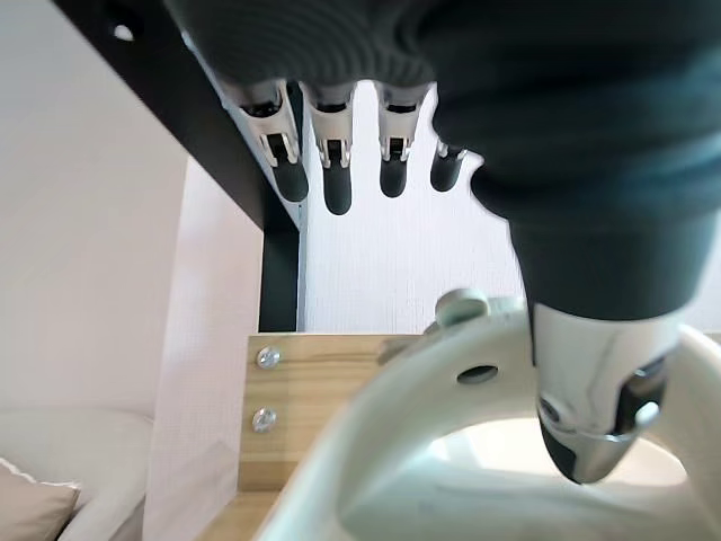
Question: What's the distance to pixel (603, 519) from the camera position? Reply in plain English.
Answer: It's 9.9 cm away.

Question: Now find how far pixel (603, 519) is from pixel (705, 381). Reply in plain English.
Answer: They're about 4.9 cm apart.

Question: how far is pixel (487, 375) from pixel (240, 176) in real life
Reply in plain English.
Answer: About 11.9 cm.

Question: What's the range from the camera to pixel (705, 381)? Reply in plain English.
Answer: Depth: 9.0 cm.

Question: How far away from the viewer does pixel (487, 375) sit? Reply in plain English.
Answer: Approximately 10.9 cm.

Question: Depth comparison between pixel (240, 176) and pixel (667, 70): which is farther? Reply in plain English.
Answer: That's pixel (240, 176).

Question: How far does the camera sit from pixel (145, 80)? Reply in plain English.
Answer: It's roughly 8.5 cm from the lens.

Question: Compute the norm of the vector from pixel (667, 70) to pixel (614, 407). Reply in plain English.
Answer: About 5.7 cm.

